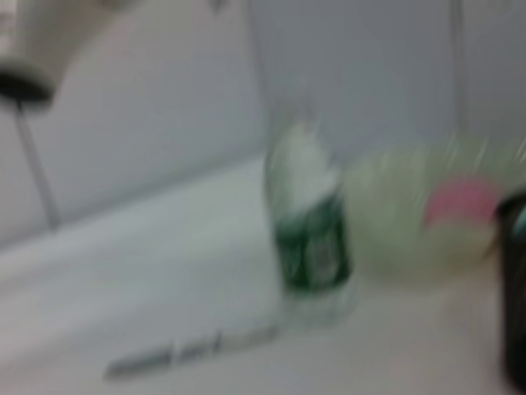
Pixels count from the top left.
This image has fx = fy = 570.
The bottle @ x=302, y=170: how long? Report lengths in cm. Digits only. Answer: 16.5
I'm curious how wide the bottle @ x=302, y=170 is. Report lengths in cm. Digits only. Answer: 5.5
